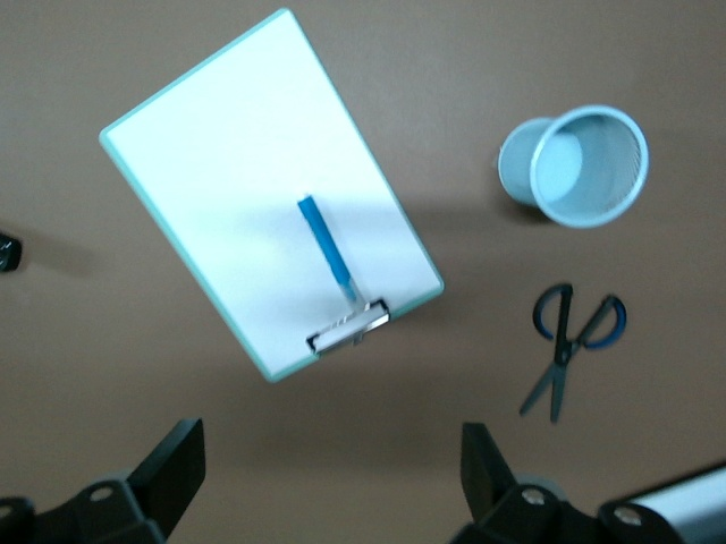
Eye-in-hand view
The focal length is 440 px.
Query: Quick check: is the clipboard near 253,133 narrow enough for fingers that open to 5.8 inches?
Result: no
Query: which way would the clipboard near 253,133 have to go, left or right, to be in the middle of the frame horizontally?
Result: right
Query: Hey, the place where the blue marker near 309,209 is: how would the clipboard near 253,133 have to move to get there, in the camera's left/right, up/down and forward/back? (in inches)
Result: 2.1 to the right, then 2.9 down, then 0.2 forward
